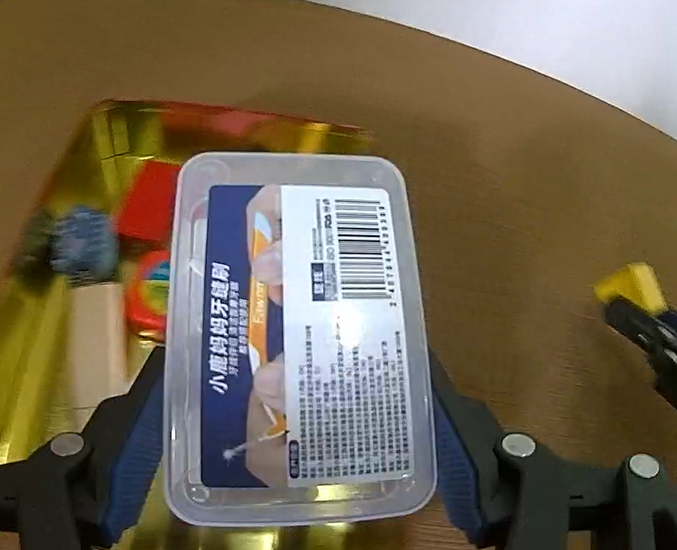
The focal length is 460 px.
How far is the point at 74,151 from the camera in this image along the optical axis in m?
0.291

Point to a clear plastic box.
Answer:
(300, 336)

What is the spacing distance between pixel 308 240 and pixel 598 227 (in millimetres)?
398

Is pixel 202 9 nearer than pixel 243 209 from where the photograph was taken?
No

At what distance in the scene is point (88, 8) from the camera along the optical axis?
43.7 cm

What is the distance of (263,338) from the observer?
10.0 centimetres

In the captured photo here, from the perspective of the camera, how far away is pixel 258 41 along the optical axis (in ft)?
1.487

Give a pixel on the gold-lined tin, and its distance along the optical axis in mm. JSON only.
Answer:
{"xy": [34, 358], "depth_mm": 228}

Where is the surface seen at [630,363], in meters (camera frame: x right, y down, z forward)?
(0.239, 0.078, 0.310)

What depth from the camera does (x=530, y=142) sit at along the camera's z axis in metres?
0.455

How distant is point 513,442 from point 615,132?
578 millimetres

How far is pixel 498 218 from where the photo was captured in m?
0.385

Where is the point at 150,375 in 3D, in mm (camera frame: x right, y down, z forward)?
(-42, 23, 94)

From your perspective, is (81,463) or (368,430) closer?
(81,463)

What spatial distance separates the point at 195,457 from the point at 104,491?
0.084 ft

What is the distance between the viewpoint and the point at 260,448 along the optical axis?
9.3cm

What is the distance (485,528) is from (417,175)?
347mm

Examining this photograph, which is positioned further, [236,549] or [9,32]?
[9,32]

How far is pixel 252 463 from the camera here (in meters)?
0.091
